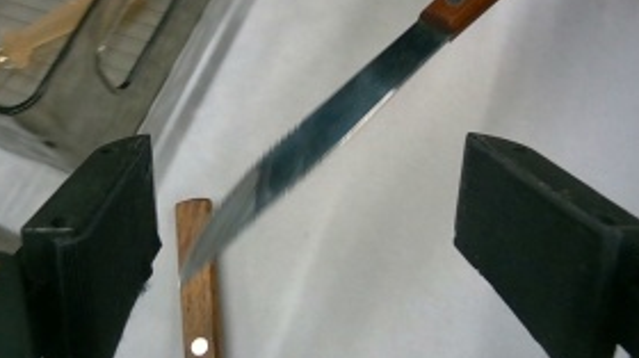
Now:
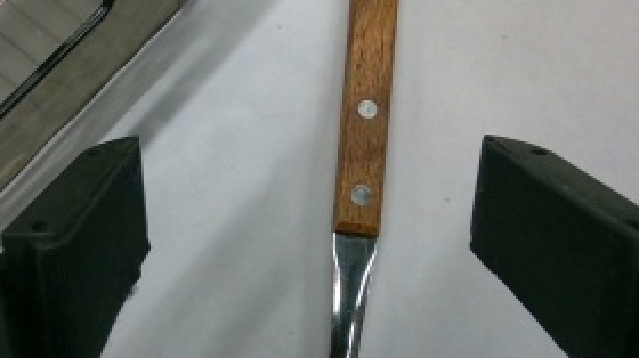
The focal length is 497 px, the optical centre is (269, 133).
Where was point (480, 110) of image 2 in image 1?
[298, 307]
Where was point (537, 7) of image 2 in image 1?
[328, 200]
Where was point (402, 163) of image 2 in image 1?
out of view
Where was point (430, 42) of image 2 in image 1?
[249, 258]
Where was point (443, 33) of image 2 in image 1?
[259, 246]
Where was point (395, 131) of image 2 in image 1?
[235, 346]
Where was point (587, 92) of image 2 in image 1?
[379, 264]
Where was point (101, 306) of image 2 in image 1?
on the gripper
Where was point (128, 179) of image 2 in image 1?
on the gripper
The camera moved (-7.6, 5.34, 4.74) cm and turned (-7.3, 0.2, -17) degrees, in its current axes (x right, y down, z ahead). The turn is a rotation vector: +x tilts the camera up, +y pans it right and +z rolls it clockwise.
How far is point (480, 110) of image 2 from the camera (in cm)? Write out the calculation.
Same point in image 1: (298, 307)
Lens distortion: small
Corrected for the turn = (298, 307) rotated by (7.3, -0.2, 17) degrees = (254, 240)
Parallax in x = 254 - 480 = -226 px
Pixels from centre = 254 - 269 = -15 px
Depth = (focal length * move right - pixels from centre * move ahead) / parallax = (497 * (-7.6) - (-15) * 4.74) / (-226) = (-3777.2 - (-71.1)) / (-226) = -3706.1 / (-226) = 16.4 cm
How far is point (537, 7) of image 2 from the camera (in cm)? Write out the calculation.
Same point in image 1: (328, 200)
Lens distortion: small
Corrected for the turn = (328, 200) rotated by (7.3, -0.2, 17) degrees = (313, 151)
Parallax in x = 313 - 537 = -224 px
Pixels from centre = 313 - 269 = 44 px
Depth = (focal length * move right - pixels from centre * move ahead) / parallax = (497 * (-7.6) - 44 * 4.74) / (-224) = (-3777.2 - 208.56) / (-224) = -3985.76 / (-224) = 17.8 cm
